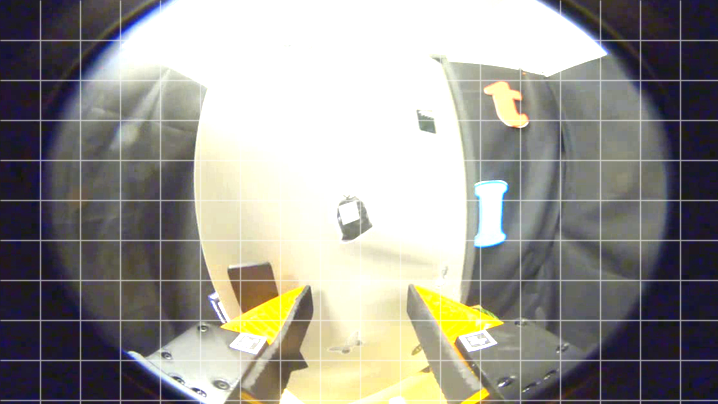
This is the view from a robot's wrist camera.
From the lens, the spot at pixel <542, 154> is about 61.8 centimetres away.
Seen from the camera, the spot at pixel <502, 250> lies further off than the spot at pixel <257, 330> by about 65.0 centimetres.
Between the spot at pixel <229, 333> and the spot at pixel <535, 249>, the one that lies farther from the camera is the spot at pixel <535, 249>.
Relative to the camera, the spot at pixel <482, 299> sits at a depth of 77.7 centimetres.
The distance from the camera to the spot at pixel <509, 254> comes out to 71.9 centimetres.
